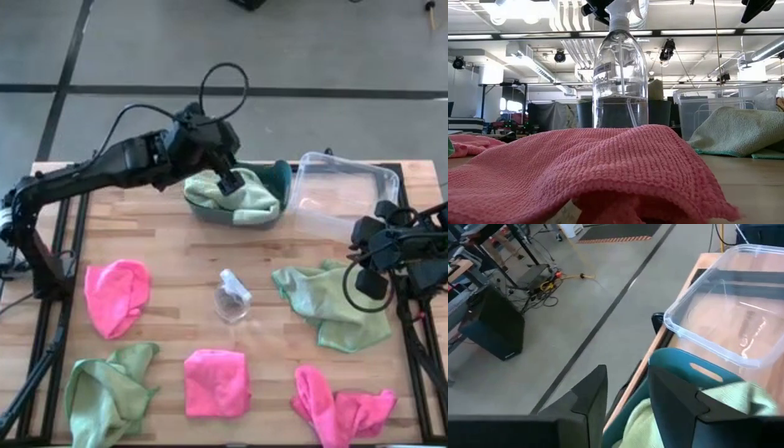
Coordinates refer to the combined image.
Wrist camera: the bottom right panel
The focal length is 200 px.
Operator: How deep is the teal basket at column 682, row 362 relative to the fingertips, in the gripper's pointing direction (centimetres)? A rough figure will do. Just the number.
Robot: 25
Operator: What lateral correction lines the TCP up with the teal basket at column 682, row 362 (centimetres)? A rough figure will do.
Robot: 13 to the right
